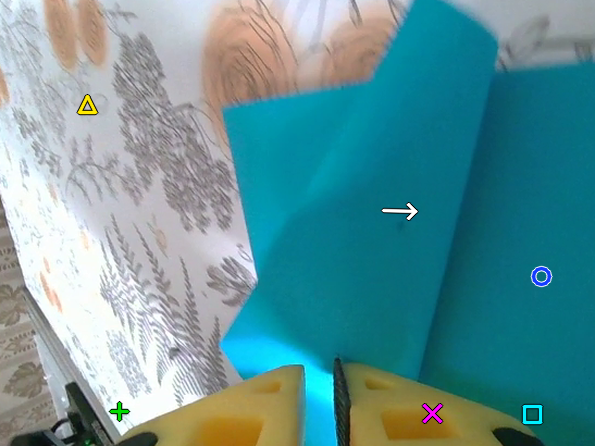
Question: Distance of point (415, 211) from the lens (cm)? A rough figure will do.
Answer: 8 cm

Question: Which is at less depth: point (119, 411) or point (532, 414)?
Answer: Point (532, 414)

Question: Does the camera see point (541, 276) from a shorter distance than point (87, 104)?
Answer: Yes

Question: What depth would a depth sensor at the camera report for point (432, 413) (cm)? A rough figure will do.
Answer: 7 cm

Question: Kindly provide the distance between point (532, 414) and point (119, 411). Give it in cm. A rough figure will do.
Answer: 35 cm

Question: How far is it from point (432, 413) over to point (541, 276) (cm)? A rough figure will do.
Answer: 3 cm

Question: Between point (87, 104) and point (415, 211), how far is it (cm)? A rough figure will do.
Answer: 18 cm

